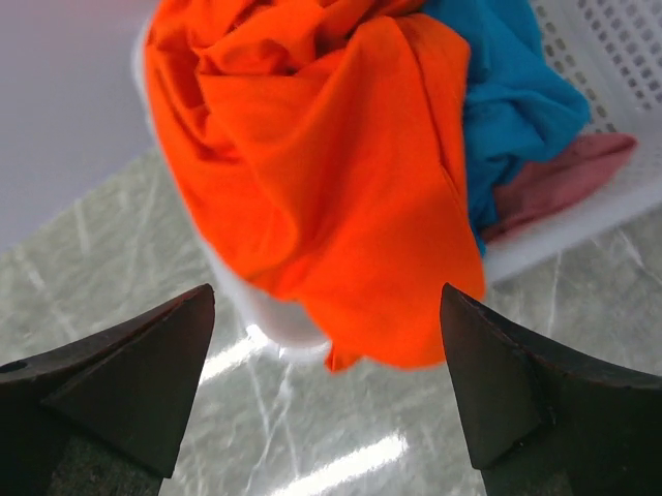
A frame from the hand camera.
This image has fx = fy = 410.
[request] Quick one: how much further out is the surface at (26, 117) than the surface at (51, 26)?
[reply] 5.1 cm
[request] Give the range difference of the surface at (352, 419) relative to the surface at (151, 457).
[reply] 25.4 cm
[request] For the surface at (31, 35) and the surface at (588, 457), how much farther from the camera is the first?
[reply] 18.8 cm
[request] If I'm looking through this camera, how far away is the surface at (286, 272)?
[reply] 25.4 cm
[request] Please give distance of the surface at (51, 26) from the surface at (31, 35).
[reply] 1.3 cm
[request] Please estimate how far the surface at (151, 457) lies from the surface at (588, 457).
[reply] 9.7 cm
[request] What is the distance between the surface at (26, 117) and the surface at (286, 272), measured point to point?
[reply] 23.6 cm
